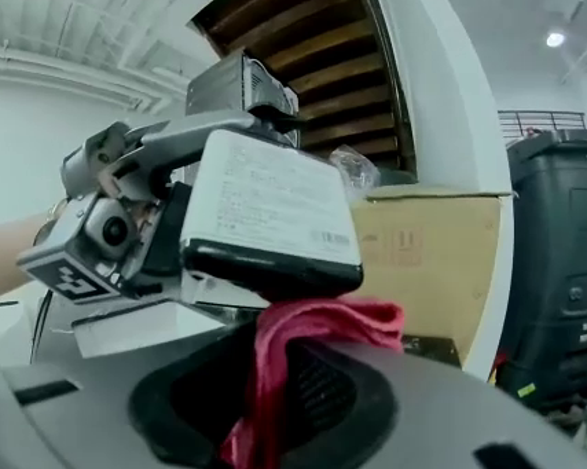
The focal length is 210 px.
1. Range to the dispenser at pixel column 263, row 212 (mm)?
~75 millimetres
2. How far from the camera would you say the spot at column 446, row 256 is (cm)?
~31.6 centimetres
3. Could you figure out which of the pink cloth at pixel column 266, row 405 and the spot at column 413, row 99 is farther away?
the spot at column 413, row 99
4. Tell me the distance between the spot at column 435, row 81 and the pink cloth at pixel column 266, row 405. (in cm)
~105.7 centimetres
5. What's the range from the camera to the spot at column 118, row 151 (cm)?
~11.7 centimetres
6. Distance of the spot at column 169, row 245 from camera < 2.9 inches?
no
